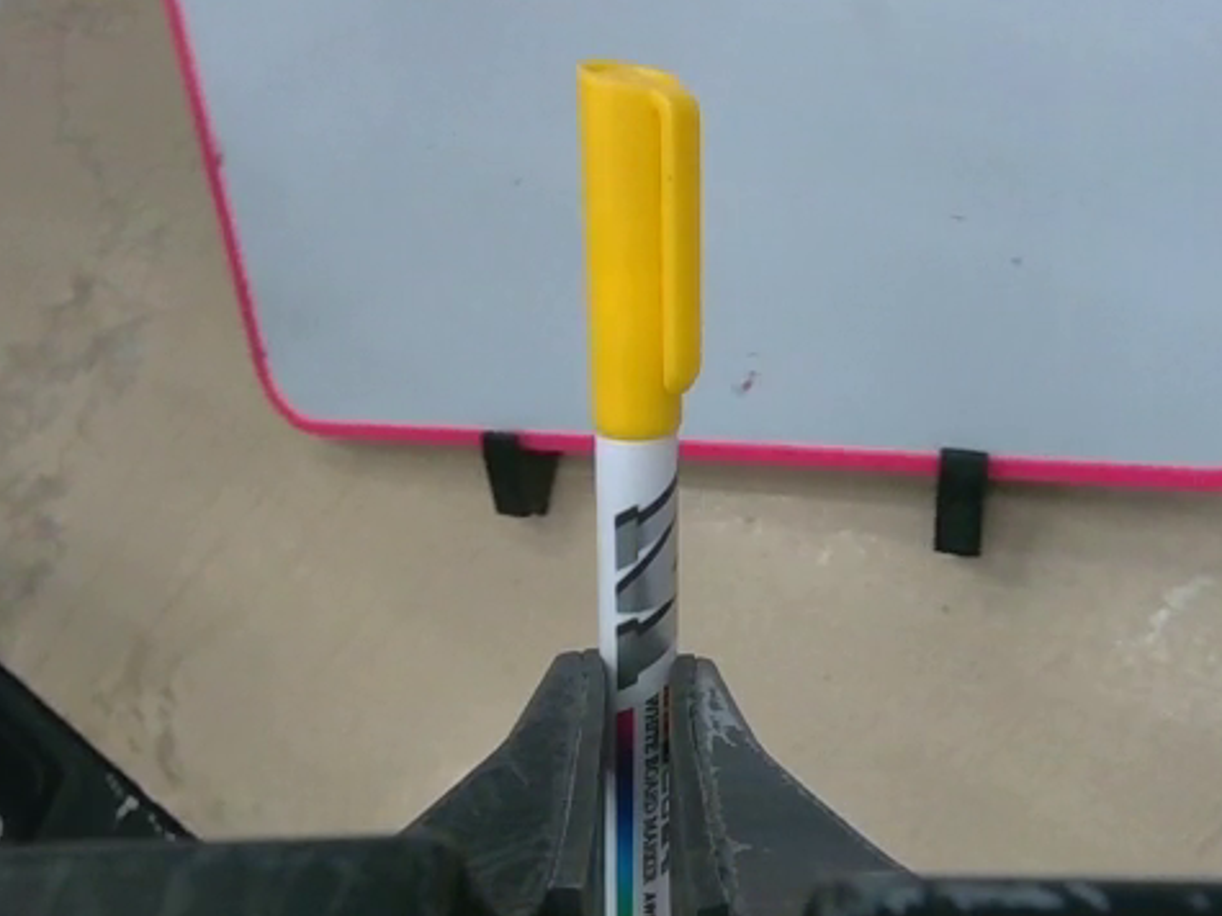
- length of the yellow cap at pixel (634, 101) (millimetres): 40
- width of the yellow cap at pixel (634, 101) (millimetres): 12
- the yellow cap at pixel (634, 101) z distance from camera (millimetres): 116
